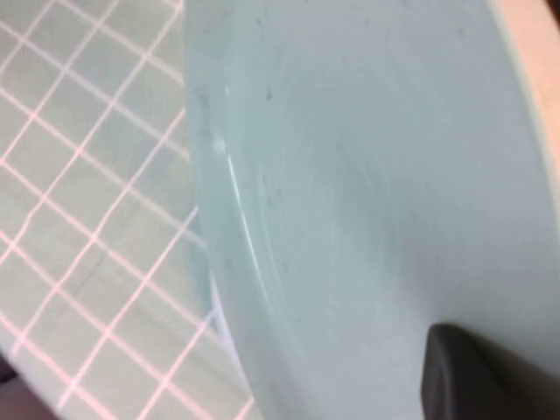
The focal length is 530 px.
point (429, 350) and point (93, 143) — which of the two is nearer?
point (429, 350)

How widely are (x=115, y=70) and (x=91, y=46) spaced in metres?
0.030

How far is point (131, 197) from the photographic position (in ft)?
1.192

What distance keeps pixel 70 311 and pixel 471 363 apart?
313 millimetres

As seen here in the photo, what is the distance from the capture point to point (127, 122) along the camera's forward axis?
37.7cm

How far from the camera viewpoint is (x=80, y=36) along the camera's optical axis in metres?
0.403

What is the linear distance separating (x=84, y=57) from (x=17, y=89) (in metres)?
0.059

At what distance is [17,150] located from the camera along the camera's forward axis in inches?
15.54

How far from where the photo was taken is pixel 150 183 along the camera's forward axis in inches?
14.26

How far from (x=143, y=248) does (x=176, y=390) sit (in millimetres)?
94

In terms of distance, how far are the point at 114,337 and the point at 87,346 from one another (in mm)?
19

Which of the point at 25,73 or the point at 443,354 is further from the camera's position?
the point at 25,73

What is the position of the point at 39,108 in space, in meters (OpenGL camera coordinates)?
(-0.174, 0.080, -0.398)

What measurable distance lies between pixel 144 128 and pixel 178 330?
143mm

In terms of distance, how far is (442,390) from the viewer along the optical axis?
0.317 feet

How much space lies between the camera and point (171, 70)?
377mm

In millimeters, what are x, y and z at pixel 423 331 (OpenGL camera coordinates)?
(37, -29, -133)

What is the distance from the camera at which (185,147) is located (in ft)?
1.187

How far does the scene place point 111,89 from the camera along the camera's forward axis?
386mm

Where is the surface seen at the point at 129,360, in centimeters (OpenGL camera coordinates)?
(-9.0, -9.2, -33.7)

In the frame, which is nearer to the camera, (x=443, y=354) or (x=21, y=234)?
(x=443, y=354)
